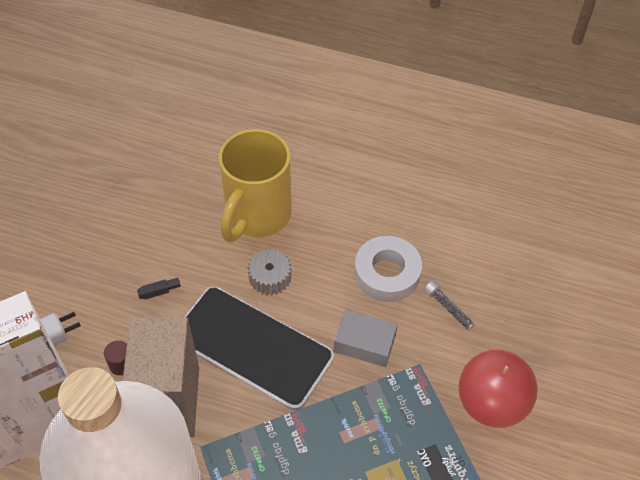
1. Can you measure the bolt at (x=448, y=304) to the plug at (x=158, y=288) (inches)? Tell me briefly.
About 10.9 inches apart.
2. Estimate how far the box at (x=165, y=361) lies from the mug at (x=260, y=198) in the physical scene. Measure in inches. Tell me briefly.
Close to 8.0 inches.
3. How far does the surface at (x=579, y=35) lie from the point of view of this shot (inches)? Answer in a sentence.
That's 87.3 inches.
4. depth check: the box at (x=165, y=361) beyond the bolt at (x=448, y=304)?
no
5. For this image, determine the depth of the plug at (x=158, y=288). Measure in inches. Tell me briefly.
Maybe 33.1 inches.
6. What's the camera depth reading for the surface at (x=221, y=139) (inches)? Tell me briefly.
Estimated at 37.9 inches.
